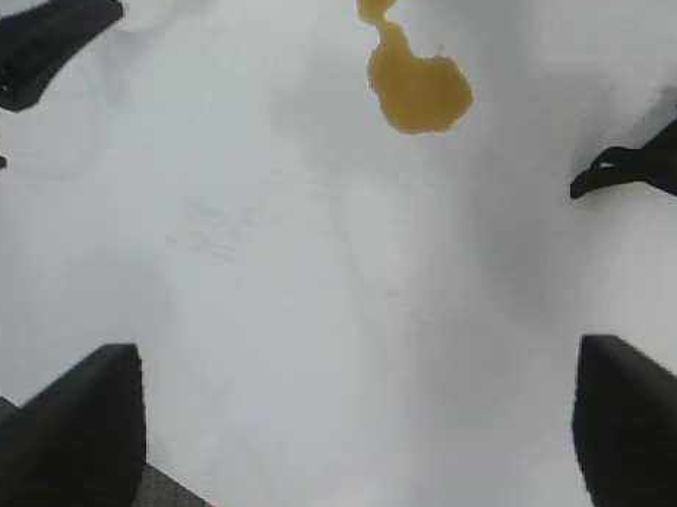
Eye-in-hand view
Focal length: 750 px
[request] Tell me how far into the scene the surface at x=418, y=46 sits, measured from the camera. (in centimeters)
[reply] ~35.6 cm
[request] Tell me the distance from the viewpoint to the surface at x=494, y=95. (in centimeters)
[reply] ~33.6 cm
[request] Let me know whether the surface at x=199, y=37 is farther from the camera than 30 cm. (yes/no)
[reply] Yes
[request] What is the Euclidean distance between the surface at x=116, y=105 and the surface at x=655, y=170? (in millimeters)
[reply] ~350 mm
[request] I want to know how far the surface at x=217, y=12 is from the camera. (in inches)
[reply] ~17.1 in
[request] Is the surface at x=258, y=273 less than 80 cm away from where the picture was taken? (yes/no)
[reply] Yes
